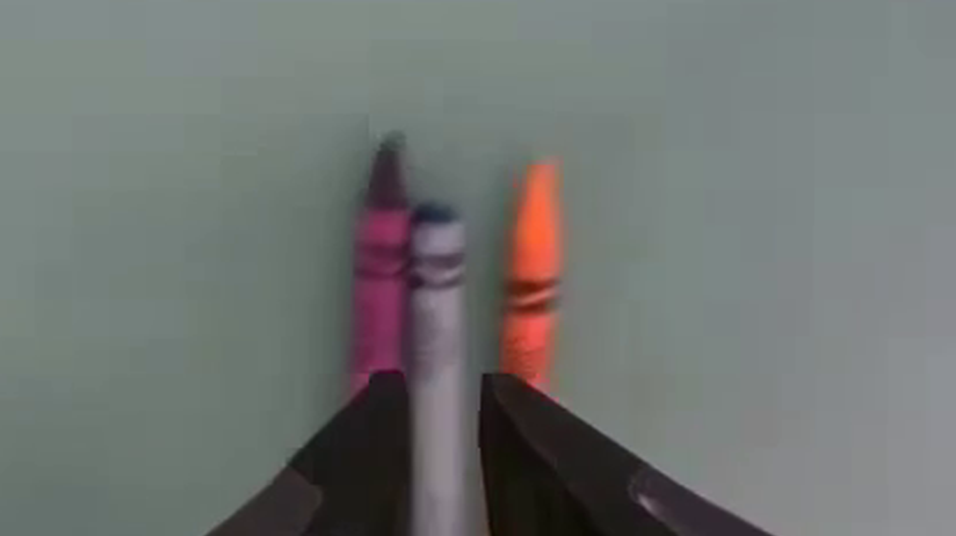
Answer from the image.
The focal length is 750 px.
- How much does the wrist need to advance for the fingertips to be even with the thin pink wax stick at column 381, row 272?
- 49 mm
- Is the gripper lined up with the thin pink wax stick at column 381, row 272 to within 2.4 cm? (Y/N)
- Y
